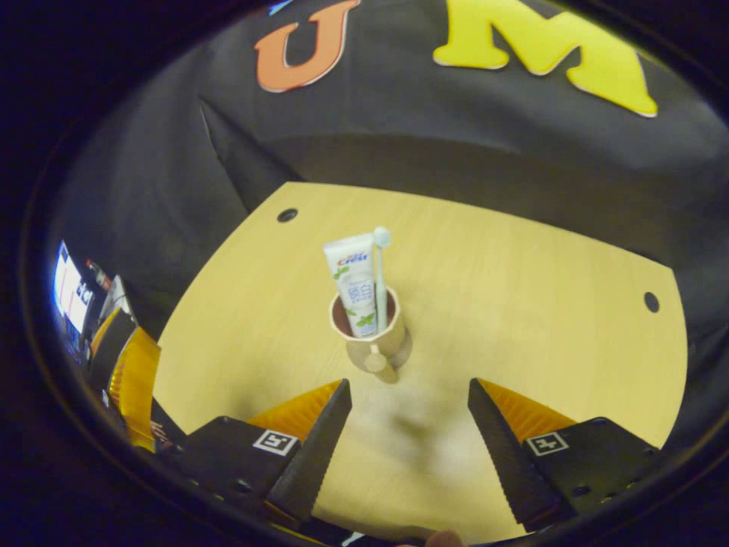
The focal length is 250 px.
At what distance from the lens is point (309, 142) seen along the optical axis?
474 mm

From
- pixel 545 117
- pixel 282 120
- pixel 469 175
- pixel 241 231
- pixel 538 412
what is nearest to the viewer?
pixel 538 412

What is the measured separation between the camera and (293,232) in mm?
511

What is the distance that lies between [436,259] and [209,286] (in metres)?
0.52

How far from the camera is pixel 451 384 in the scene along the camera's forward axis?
0.27m

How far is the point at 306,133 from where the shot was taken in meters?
0.45

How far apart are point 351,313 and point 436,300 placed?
15.5cm

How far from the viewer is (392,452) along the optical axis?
0.765ft

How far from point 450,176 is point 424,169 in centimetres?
5.5

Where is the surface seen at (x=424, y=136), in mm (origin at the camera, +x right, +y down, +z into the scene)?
(90, -275, 354)

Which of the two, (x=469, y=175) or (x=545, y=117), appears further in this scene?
(x=469, y=175)

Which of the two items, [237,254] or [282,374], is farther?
[237,254]

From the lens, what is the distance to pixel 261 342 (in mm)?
377

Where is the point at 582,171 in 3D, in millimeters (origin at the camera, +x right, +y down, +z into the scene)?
(334, -197, 235)

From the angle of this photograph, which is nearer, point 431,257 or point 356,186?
point 431,257

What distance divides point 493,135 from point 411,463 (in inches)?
21.97

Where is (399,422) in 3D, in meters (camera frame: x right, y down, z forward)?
(0.035, 0.218, 0.258)

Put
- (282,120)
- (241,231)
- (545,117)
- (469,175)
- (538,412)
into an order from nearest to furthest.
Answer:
(538,412), (545,117), (469,175), (282,120), (241,231)

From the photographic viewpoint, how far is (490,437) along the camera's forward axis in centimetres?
8.3

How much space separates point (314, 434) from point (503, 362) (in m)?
0.29

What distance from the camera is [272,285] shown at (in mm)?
437

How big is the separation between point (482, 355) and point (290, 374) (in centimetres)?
28.3

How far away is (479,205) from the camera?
442 millimetres
